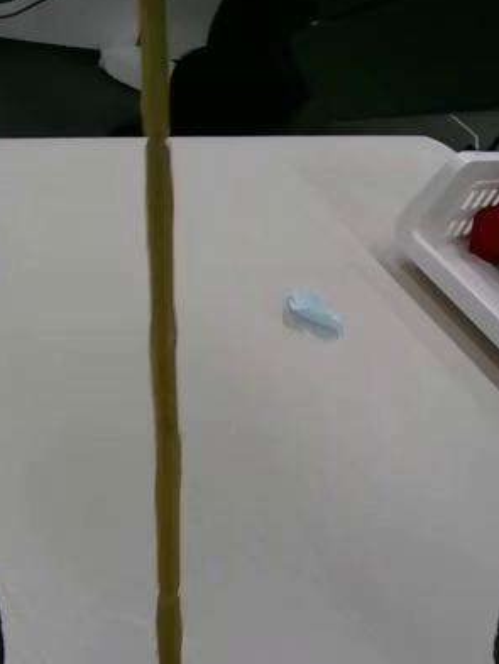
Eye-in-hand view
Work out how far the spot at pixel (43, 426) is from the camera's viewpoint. About 35.0 centimetres from the camera.
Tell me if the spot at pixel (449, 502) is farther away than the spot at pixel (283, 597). yes
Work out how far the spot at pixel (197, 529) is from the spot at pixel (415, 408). Estimated: 22.0 centimetres.
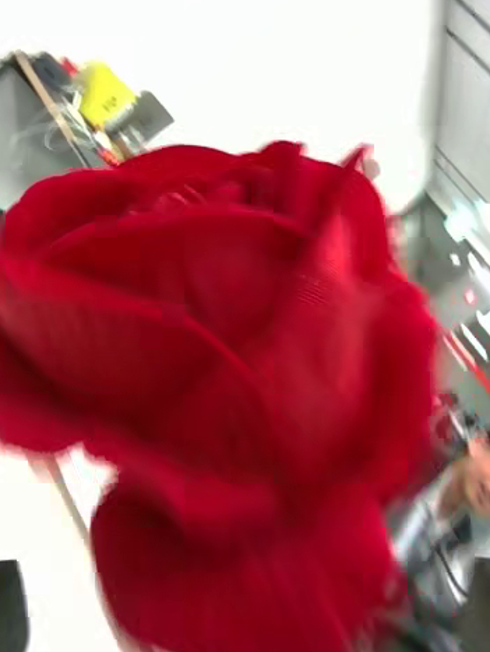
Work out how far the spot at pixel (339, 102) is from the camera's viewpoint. About 326.9 centimetres from the camera.
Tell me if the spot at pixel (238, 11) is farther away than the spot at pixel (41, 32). yes
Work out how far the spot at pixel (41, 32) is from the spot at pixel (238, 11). Estimated: 89.2 centimetres.
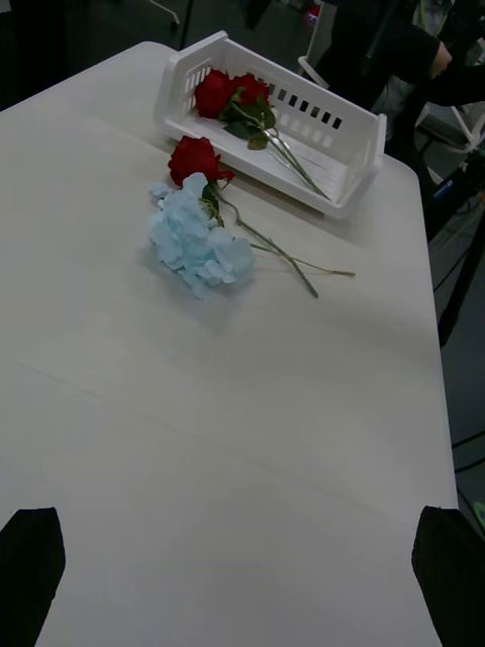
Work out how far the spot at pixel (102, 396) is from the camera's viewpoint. About 36.1 centimetres from the camera.
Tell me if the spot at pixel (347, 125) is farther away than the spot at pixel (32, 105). yes
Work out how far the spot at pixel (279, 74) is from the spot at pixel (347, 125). Estimated: 16.6 centimetres.
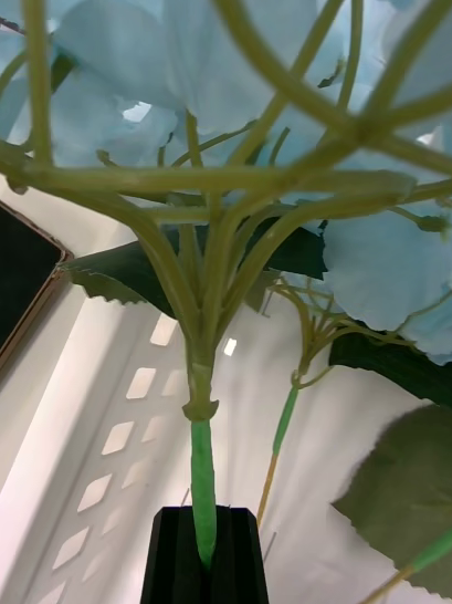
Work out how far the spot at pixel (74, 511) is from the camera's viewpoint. About 16.3 centimetres from the camera.
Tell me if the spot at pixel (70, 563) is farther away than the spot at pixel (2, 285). no
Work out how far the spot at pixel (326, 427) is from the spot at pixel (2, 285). Estimated: 21.2 centimetres.
